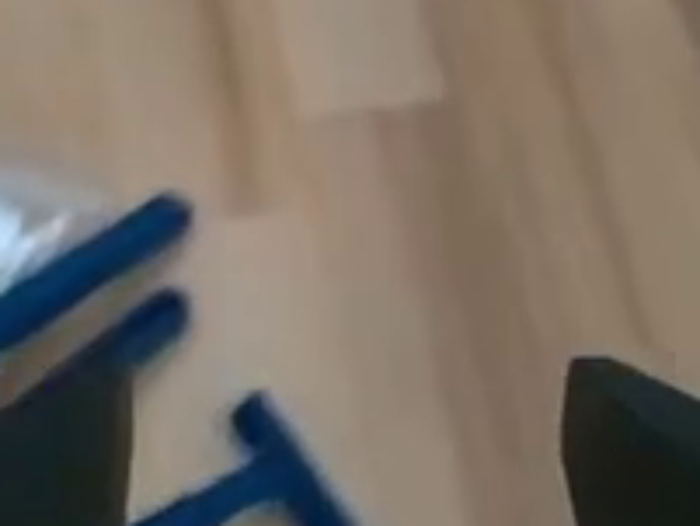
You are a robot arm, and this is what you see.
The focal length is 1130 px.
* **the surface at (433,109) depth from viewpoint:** 29.2 cm
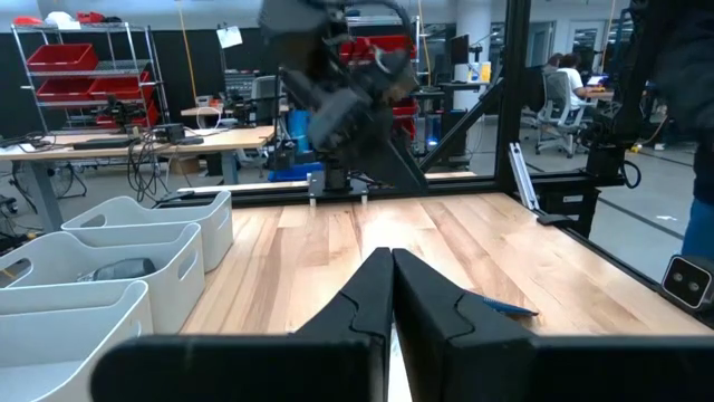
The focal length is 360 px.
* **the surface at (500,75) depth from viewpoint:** 71.4 cm
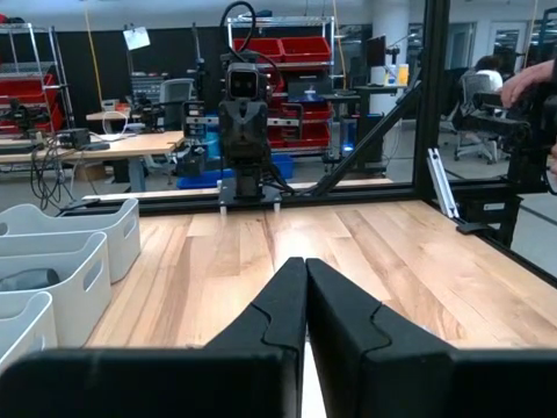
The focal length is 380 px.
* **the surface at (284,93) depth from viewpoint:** 360.9 cm
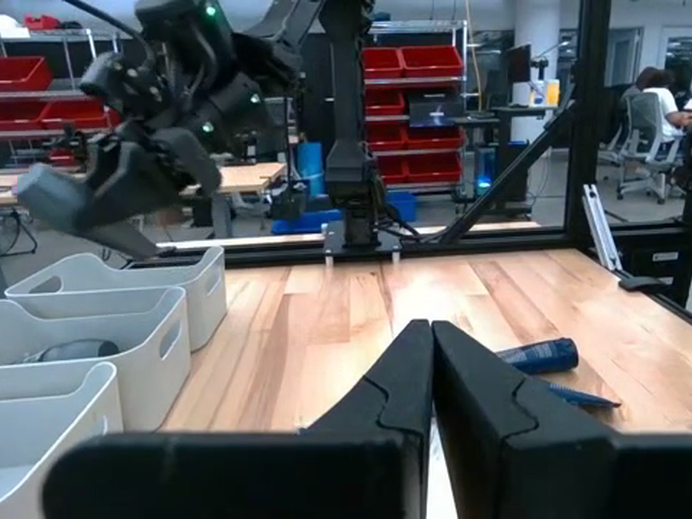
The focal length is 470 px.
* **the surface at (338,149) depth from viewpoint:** 71.2 cm
